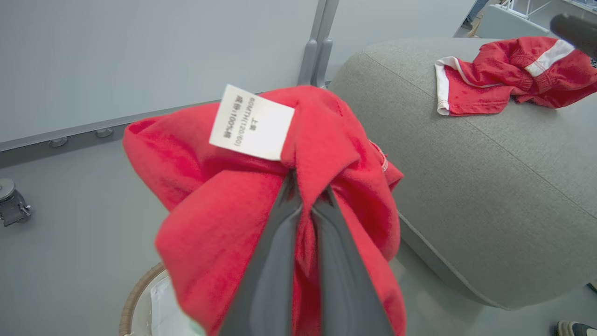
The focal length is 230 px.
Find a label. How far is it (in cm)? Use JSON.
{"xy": [252, 124], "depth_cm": 9.9}
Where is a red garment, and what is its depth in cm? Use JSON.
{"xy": [531, 68], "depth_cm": 33.6}
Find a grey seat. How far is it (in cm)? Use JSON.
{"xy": [496, 192], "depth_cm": 32.7}
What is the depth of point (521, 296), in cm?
34.2
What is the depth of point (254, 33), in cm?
56.4
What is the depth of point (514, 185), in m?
0.31
